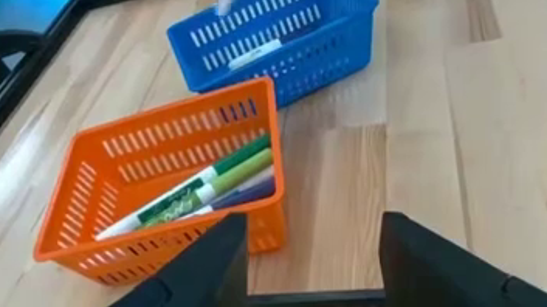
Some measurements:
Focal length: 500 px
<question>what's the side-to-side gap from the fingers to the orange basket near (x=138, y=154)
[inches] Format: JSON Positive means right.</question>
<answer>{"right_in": -4.3}</answer>
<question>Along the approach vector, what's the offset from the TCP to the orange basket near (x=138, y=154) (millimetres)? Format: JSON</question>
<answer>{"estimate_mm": 252}</answer>
